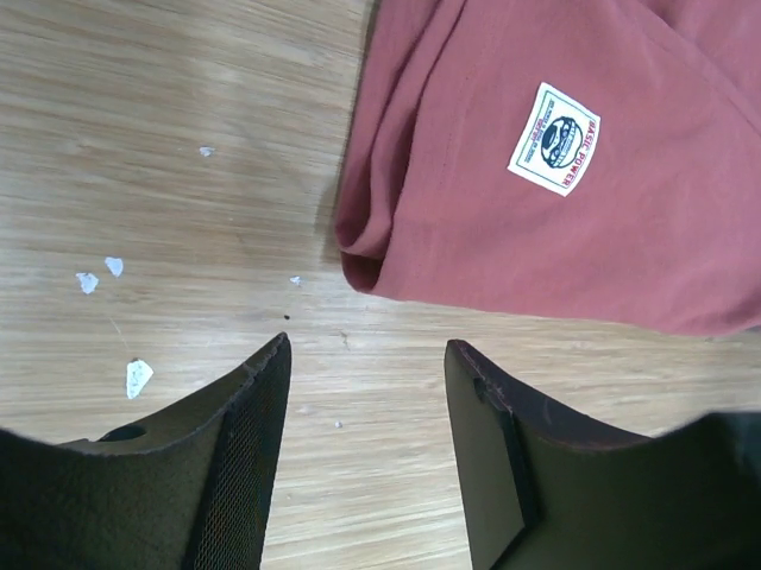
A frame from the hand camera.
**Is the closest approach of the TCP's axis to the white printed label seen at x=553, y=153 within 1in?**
no

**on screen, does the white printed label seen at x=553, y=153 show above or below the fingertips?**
above

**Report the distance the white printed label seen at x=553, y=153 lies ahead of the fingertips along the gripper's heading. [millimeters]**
roughly 106mm

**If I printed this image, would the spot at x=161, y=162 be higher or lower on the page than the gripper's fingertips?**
higher

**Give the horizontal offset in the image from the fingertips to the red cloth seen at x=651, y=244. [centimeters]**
right 17cm

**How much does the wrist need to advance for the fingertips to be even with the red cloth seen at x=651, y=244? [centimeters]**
roughly 11cm

